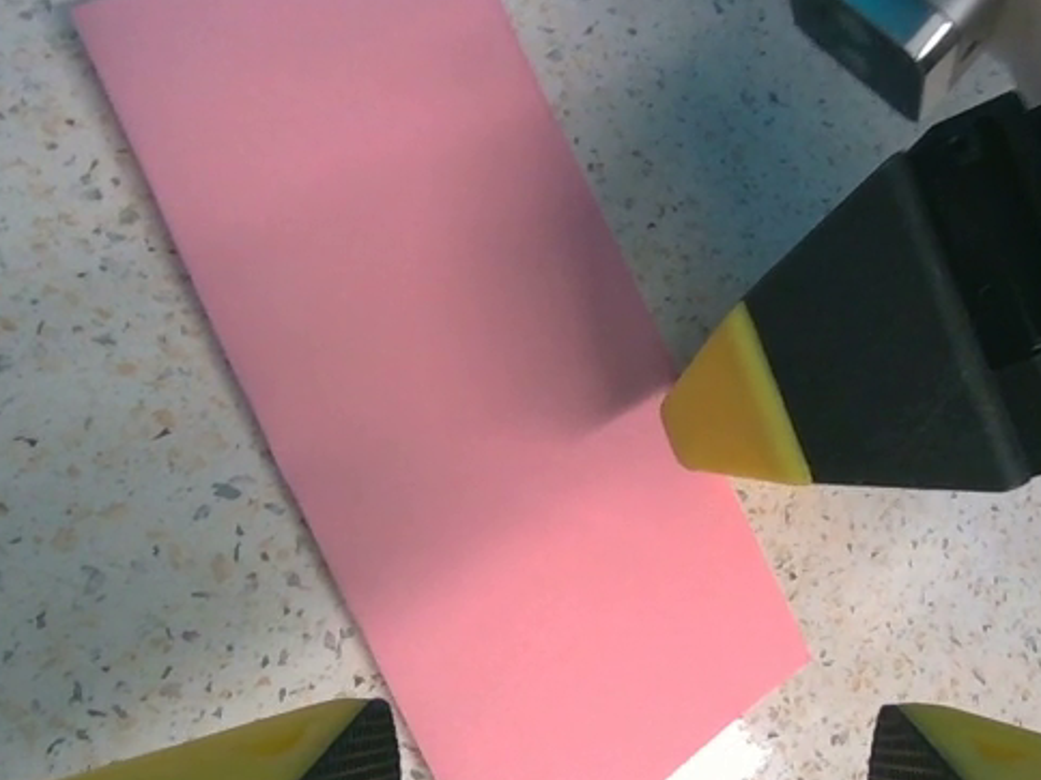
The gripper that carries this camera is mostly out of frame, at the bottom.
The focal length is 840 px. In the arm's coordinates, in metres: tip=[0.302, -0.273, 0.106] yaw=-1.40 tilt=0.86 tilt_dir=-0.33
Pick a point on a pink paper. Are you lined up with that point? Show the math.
Pink paper: at (403, 261)
Going straight down, the gripper lands at: (418, 700)
Error right in the picture: about -0.010 m
Error up in the picture: about 0.095 m
Picture right, in the arm's axes = (cos(yaw), sin(yaw)) = (cos(-1.40), sin(-1.40)) = (0.170, -0.985)
Picture up, in the arm's axes = (-sin(yaw), cos(yaw)) = (0.985, 0.170)
Move = error right * picture right + error up * picture up = -0.010 * (0.170, -0.985) + 0.095 * (0.985, 0.170) = (0.092, 0.026) m
New position = tip + move = (0.302, -0.273) + (0.092, 0.026) = (0.394, -0.247) m
Distance to move = sqrt(0.092^2 + 0.026^2) = 0.096 m
Lined up (within 0.02 m)? 0.096 >= 0.02, so no
